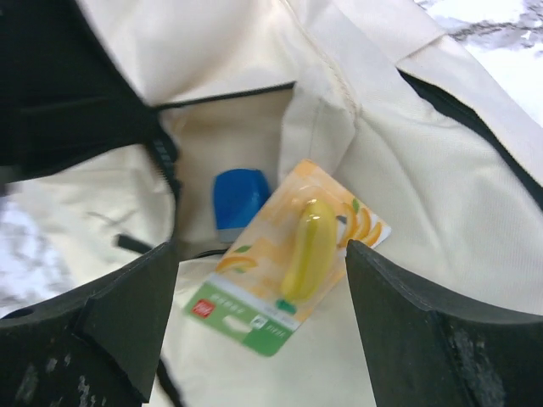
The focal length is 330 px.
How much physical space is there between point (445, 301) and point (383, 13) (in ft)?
0.706

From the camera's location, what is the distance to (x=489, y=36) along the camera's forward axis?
236 millimetres

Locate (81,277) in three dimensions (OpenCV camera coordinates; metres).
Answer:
(-0.189, 0.071, 0.324)

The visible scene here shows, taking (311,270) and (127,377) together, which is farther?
(311,270)

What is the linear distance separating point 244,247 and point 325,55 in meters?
0.129

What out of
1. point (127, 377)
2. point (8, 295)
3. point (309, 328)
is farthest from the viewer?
point (8, 295)

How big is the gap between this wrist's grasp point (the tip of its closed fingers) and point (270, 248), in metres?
0.069

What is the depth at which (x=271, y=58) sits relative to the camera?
0.205 meters

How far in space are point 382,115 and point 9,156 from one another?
185 millimetres

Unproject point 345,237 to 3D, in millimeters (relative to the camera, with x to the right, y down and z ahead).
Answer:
(47, 21, 218)

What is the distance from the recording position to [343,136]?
0.683 feet

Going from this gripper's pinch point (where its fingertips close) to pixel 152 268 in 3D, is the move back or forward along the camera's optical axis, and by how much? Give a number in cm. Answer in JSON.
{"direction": "back", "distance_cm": 3.2}

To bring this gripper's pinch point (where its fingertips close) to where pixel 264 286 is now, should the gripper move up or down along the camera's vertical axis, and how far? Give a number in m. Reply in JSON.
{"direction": "down", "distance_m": 0.035}

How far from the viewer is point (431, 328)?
0.067 m

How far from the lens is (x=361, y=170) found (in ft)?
0.732

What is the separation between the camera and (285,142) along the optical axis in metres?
0.209

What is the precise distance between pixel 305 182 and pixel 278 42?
0.089 m

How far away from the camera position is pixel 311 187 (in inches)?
8.30

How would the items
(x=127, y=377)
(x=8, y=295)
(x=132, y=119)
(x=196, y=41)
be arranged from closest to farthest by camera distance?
(x=127, y=377) < (x=132, y=119) < (x=196, y=41) < (x=8, y=295)

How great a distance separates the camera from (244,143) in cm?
25.1

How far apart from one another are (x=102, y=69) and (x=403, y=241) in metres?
0.199

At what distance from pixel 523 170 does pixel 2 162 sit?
0.260 metres

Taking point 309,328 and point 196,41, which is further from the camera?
point 309,328

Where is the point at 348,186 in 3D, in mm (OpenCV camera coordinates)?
(51, -14, 228)

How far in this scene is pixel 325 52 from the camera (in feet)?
0.657

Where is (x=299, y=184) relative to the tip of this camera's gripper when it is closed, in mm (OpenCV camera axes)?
(21, -33, 60)

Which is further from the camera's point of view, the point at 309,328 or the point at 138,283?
the point at 309,328
